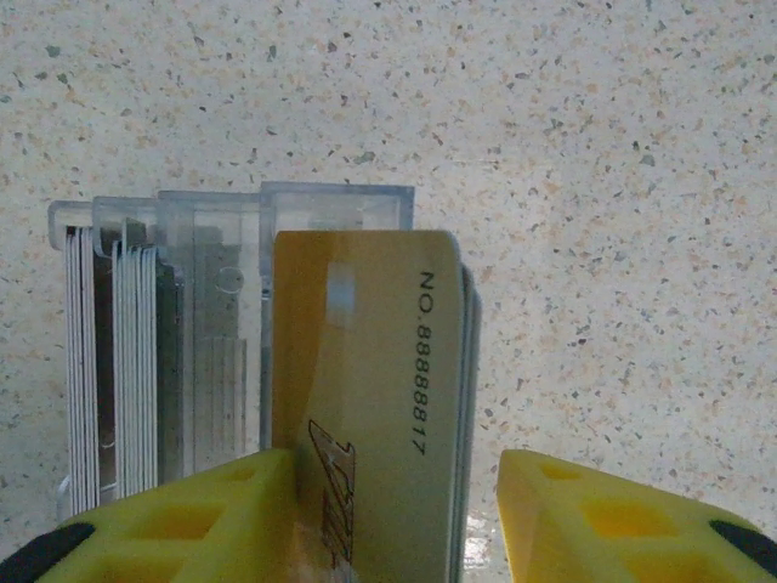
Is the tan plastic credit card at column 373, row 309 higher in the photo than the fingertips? Yes.
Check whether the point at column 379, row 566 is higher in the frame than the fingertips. No.
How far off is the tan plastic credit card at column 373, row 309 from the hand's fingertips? Estimated at 0.037 m.
